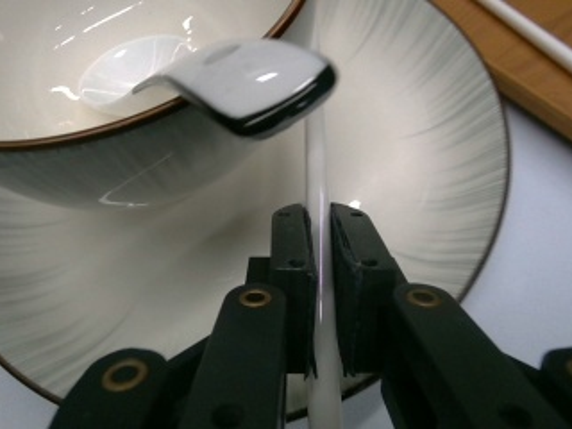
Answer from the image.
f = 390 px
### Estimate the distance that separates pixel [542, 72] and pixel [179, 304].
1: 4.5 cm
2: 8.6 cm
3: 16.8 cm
3: 16.8 cm

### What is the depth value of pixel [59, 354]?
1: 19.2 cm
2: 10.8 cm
2: 10.8 cm

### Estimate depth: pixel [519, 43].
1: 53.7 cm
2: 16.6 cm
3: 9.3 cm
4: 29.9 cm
2: 16.6 cm

